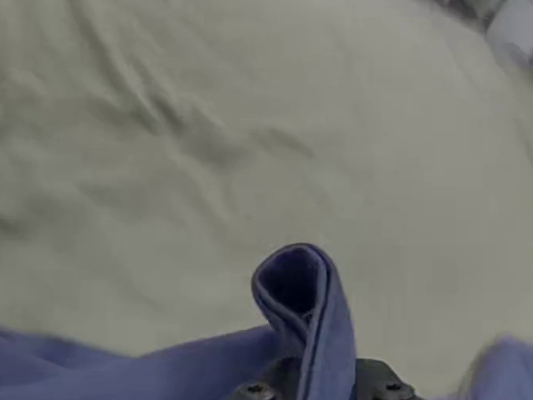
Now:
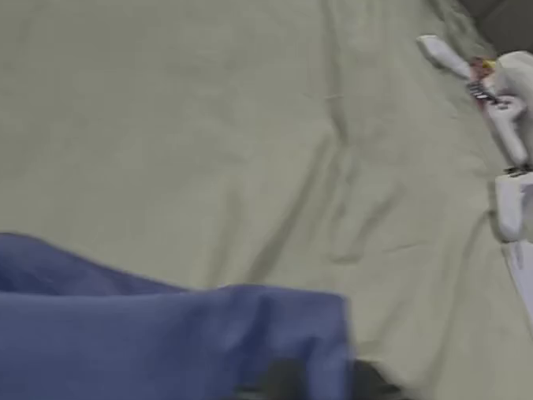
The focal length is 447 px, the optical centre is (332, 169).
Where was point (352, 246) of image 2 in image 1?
out of view
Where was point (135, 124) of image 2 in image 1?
[483, 268]
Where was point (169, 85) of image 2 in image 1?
[487, 241]
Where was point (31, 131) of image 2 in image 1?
[442, 277]
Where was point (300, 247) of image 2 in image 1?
out of view
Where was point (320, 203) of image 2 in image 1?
out of view
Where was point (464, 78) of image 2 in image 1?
out of view
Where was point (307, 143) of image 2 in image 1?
out of view
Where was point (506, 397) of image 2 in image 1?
out of view
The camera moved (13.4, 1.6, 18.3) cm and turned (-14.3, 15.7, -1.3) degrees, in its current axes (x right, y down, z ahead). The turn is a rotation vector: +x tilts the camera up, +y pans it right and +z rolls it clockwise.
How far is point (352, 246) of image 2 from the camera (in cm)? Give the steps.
In image 1: out of view, so can't triangulate
Estimated depth ≈ 30.1 cm
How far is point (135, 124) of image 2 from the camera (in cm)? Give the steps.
In image 1: (483, 268)
Lens distortion: too large to triangulate
Estimated depth ≈ 23.2 cm
